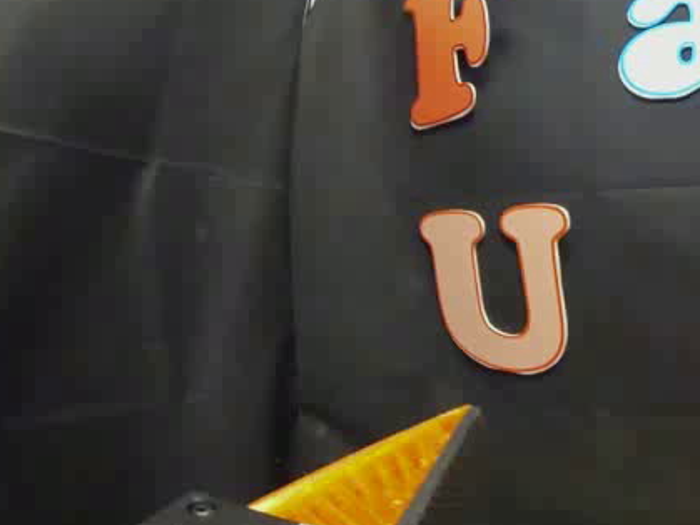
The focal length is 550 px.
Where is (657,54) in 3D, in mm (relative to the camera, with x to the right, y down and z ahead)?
(448, -366, 655)

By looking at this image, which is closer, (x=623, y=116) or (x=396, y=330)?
(x=623, y=116)

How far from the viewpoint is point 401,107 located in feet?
3.35

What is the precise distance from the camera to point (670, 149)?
64.3cm

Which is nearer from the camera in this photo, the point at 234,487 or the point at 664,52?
the point at 664,52

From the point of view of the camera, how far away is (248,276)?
105.3 cm

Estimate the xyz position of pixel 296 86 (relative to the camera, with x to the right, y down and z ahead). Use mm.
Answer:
(-149, -435, 1184)

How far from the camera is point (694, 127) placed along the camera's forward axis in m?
0.62

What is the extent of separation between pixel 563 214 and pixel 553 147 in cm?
12.7

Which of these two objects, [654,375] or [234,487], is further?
[234,487]

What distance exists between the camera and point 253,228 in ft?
3.54

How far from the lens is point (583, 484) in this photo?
0.77 m

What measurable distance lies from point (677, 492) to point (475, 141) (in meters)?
0.75

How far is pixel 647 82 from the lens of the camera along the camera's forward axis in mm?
667

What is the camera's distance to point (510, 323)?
83.3 cm

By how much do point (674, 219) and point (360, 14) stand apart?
0.83 meters

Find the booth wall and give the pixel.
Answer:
(106,243)

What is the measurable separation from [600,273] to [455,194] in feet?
0.99
